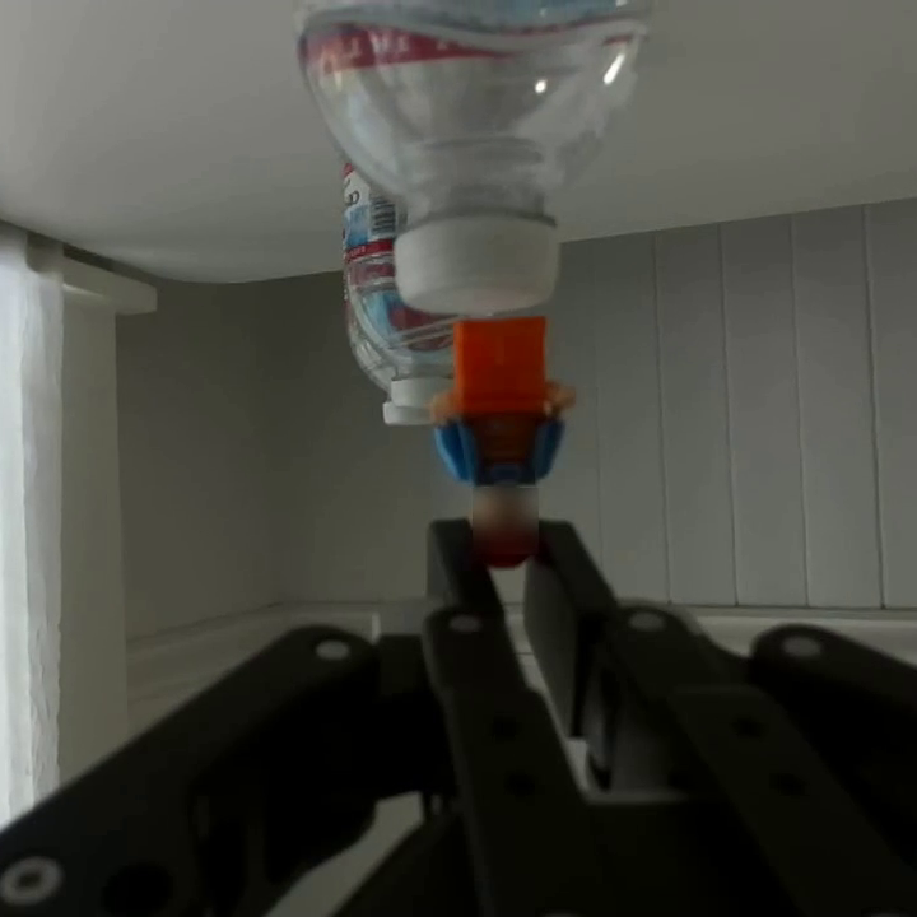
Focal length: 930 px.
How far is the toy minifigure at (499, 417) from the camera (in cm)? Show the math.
Real size ≈ 3.6 cm
Endpoints: (471, 526), (525, 318)
Size in the image = sqrt((525 - 471)^2 + (526 - 318)^2) = 215 px
Distance = focal length * real size / size in the image = 930 * 3.6 / 215 = 15.6 cm
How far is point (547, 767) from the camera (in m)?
0.090
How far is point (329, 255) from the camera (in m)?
0.899
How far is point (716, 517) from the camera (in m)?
1.148
